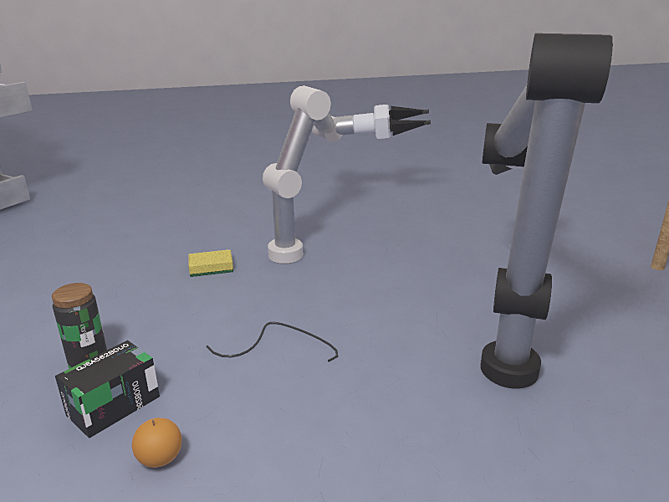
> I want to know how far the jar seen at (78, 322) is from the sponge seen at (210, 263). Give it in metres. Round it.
Close to 0.4 m.
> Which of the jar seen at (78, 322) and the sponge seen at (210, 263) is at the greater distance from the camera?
Probably the sponge.
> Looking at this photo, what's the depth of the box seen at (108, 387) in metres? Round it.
Close to 0.8 m.
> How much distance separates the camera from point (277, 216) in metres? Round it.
Roughly 1.3 m.
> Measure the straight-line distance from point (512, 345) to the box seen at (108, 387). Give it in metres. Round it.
Straight line: 0.6 m.
